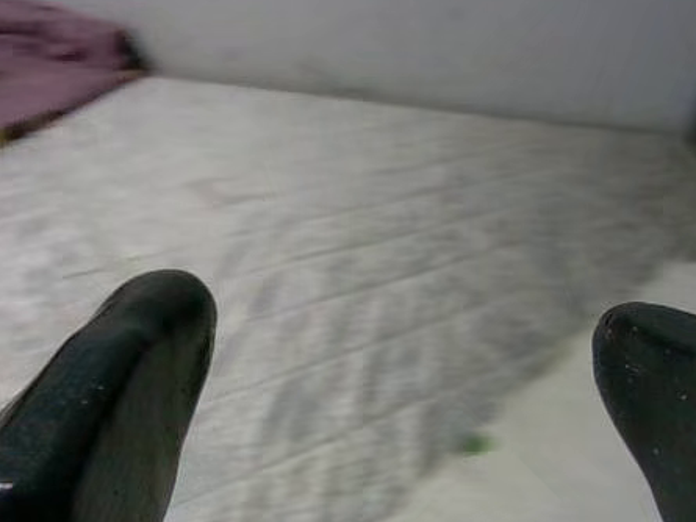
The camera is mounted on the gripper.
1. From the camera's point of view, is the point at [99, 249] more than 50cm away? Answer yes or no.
yes
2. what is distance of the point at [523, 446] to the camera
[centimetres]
about 42.6cm
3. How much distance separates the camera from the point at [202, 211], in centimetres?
about 93.7cm
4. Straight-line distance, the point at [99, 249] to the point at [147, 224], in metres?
about 0.083m
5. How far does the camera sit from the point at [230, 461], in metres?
about 0.551m
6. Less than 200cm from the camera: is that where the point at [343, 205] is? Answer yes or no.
yes
